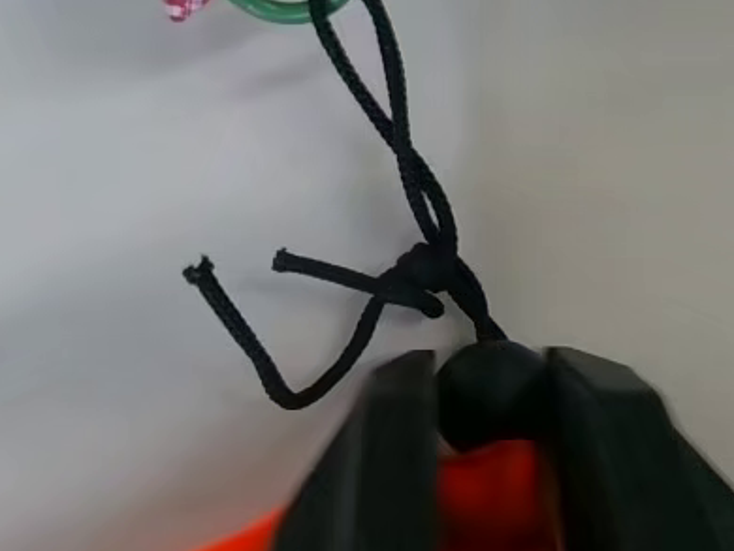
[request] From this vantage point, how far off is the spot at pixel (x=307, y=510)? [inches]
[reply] 2.7
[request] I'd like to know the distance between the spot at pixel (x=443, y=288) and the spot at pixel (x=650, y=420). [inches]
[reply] 1.5
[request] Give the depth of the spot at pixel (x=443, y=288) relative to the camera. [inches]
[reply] 4.1
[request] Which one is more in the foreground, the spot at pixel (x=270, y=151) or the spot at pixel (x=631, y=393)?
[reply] spot at pixel (x=631, y=393)
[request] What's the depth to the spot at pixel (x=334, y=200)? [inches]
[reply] 4.5
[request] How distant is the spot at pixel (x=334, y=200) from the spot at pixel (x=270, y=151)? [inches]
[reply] 0.6
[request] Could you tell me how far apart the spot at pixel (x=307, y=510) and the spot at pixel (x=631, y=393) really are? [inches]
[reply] 1.4
